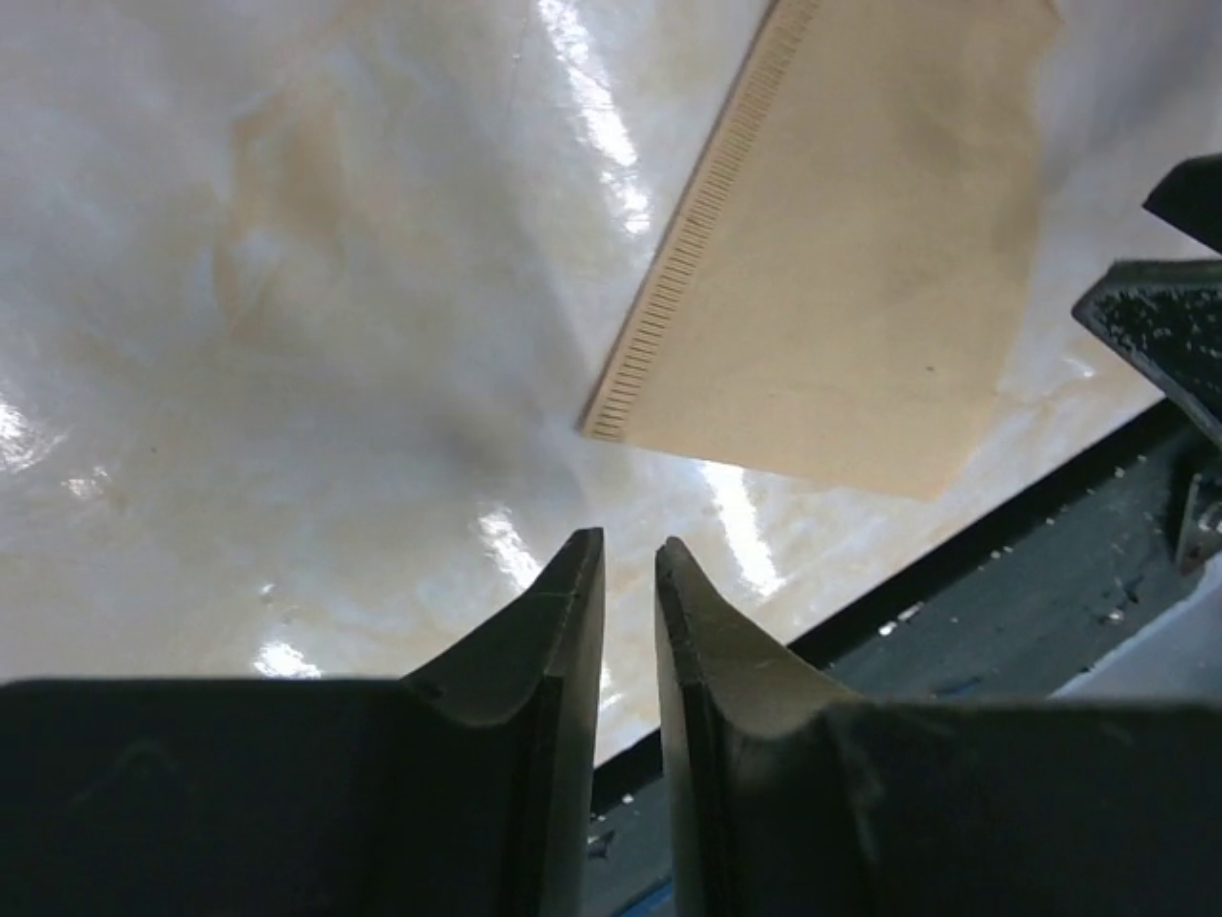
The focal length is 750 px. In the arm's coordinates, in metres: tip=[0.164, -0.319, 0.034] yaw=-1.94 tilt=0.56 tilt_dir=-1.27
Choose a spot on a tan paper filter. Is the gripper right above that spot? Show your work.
Tan paper filter: at (821, 329)
Spot straight below the gripper: (584, 503)
Error right in the image ≈ 0.059 m
Error up in the image ≈ 0.031 m
Image right, in the arm's axes = (cos(yaw), sin(yaw)) = (cos(-1.94), sin(-1.94)) = (-0.361, -0.933)
Image up, in the arm's axes = (-sin(yaw), cos(yaw)) = (0.933, -0.361)
Move = error right * image right + error up * image up = 0.059 * (-0.361, -0.933) + 0.031 * (0.933, -0.361) = (0.008, -0.066) m
New position = tip + move = (0.164, -0.319) + (0.008, -0.066) = (0.172, -0.385) m
Length of the move = sqrt(0.008^2 + (-0.066)^2) = 0.066 m
Lined up (within 0.02 m)? 0.066 >= 0.02, so no
